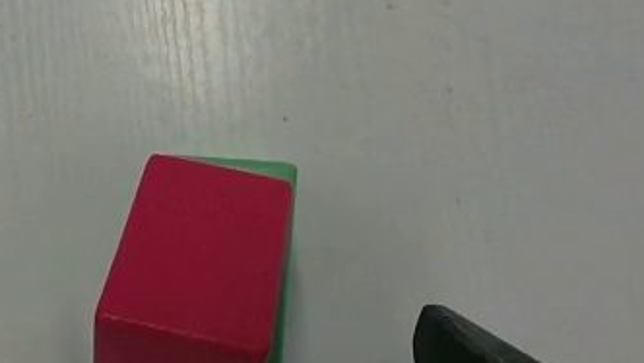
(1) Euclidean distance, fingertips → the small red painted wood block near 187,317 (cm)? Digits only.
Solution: 2.0
